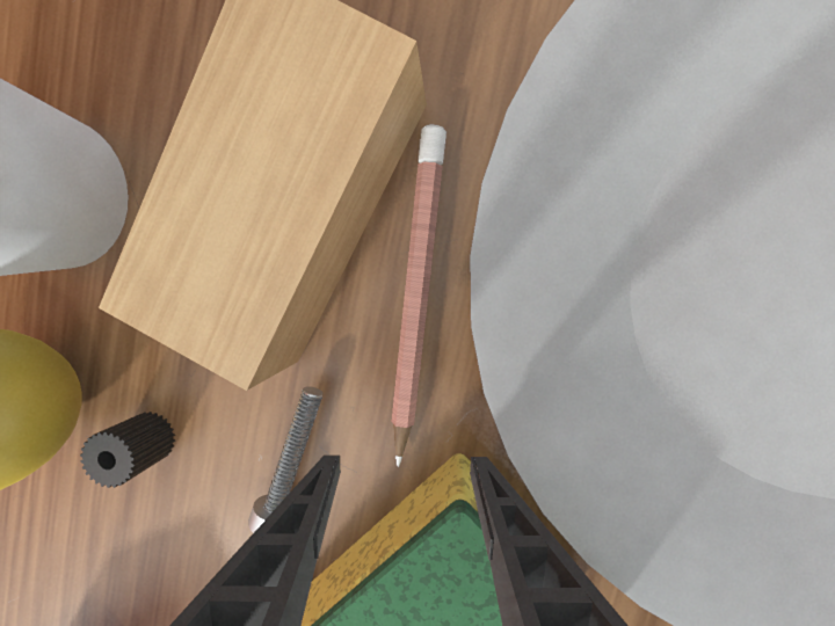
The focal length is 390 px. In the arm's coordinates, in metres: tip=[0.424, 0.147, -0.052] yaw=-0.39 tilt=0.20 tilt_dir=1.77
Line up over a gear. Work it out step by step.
Gear: pixel (129, 449)
Going straight down, the gripper lands at: (415, 424)
Error right in the picture ≈ -0.099 m
Error up in the picture ≈ -0.007 m
Picture right, in the arm's axes = (cos(yaw), sin(yaw)) = (cos(-0.39), sin(-0.39)) = (0.925, -0.380)
Picture up, in the arm's axes = (-sin(yaw), cos(yaw)) = (0.380, 0.925)
Move = error right * picture right + error up * picture up = -0.099 * (0.925, -0.380) + (-0.007) * (0.380, 0.925) = (-0.094, 0.031) m
Goal = tip + move = (0.424, 0.147) + (-0.094, 0.031) = (0.330, 0.178) m
Length of the move = sqrt((-0.094)^2 + 0.031^2) = 0.099 m
Lined up to begin with (within 0.02 m)? 0.099 >= 0.02, so no
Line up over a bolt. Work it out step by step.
Bolt: pixel (288, 457)
Going straight down, the gripper lands at: (415, 424)
Error right in the picture ≈ -0.045 m
Error up in the picture ≈ -0.011 m
Picture right, in the arm's axes = (cos(yaw), sin(yaw)) = (cos(-0.39), sin(-0.39)) = (0.925, -0.380)
Picture up, in the arm's axes = (-sin(yaw), cos(yaw)) = (0.380, 0.925)
Move = error right * picture right + error up * picture up = -0.045 * (0.925, -0.380) + (-0.011) * (0.380, 0.925) = (-0.046, 0.007) m
Goal = tip + move = (0.424, 0.147) + (-0.046, 0.007) = (0.378, 0.154) m
Length of the move = sqrt((-0.046)^2 + 0.007^2) = 0.047 m
Lined up to begin with (within 0.02 m)? 0.047 >= 0.02, so no
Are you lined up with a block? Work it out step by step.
Block: pixel (267, 183)
Going straight down, the gripper lands at: (415, 424)
Error right in the picture ≈ -0.038 m
Error up in the picture ≈ 0.079 m
Picture right, in the arm's axes = (cos(yaw), sin(yaw)) = (cos(-0.39), sin(-0.39)) = (0.925, -0.380)
Picture up, in the arm's axes = (-sin(yaw), cos(yaw)) = (0.380, 0.925)
Move = error right * picture right + error up * picture up = -0.038 * (0.925, -0.380) + 0.079 * (0.380, 0.925) = (-0.005, 0.088) m
Goal = tip + move = (0.424, 0.147) + (-0.005, 0.088) = (0.419, 0.235) m
Length of the move = sqrt((-0.005)^2 + 0.088^2) = 0.088 m
Lined up (within 0.02 m)? 0.088 >= 0.02, so no
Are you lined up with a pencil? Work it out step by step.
Pencil: pixel (418, 283)
Going straight down, the gripper lands at: (415, 424)
Error right in the picture ≈ 0.001 m
Error up in the picture ≈ 0.053 m
Picture right, in the arm's axes = (cos(yaw), sin(yaw)) = (cos(-0.39), sin(-0.39)) = (0.925, -0.380)
Picture up, in the arm's axes = (-sin(yaw), cos(yaw)) = (0.380, 0.925)
Move = error right * picture right + error up * picture up = 0.001 * (0.925, -0.380) + 0.053 * (0.380, 0.925) = (0.021, 0.049) m
Goal = tip + move = (0.424, 0.147) + (0.021, 0.049) = (0.445, 0.196) m
Length of the move = sqrt(0.021^2 + 0.049^2) = 0.053 m
Lined up (within 0.02 m)? 0.053 >= 0.02, so no
